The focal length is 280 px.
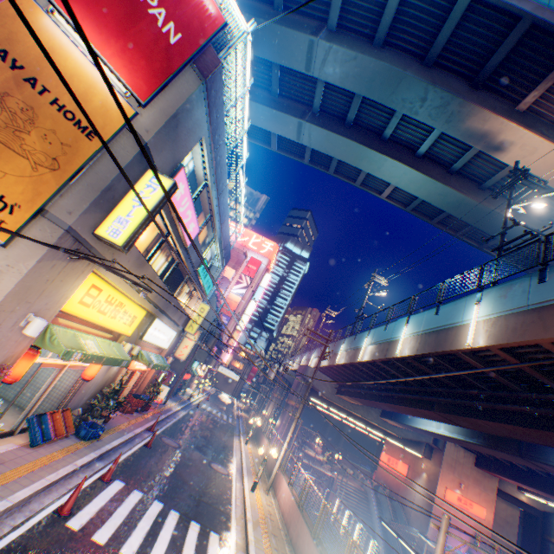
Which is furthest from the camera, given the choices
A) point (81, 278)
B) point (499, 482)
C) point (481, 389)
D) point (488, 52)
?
point (499, 482)

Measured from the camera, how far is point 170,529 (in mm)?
8586

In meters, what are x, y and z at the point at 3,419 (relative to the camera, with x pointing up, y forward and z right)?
(-4.77, 9.28, -9.15)

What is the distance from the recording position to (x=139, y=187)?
312 inches

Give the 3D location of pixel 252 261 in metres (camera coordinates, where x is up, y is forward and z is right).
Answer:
(3.21, 58.62, -5.22)

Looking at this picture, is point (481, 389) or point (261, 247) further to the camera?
point (261, 247)

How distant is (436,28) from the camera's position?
49.1 feet

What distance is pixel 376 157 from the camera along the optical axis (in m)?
21.2

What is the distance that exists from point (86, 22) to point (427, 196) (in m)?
22.8

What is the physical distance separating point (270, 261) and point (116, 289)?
170 feet

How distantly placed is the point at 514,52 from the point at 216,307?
32.9 m

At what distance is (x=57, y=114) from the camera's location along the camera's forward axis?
601 centimetres

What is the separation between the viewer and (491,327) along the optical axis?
32.6 feet

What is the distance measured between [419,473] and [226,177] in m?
38.1

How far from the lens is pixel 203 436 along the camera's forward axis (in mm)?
20750

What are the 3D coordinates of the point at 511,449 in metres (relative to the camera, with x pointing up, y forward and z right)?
(-10.08, 16.17, 13.67)

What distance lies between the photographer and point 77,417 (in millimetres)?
11102

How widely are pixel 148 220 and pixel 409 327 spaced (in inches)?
551

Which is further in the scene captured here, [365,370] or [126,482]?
[365,370]

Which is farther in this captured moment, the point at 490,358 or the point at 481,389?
the point at 481,389

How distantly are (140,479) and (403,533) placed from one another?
32.9 metres

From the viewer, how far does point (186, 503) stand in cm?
1050

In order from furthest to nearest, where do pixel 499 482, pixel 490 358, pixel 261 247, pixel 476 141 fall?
pixel 261 247 > pixel 499 482 > pixel 476 141 > pixel 490 358
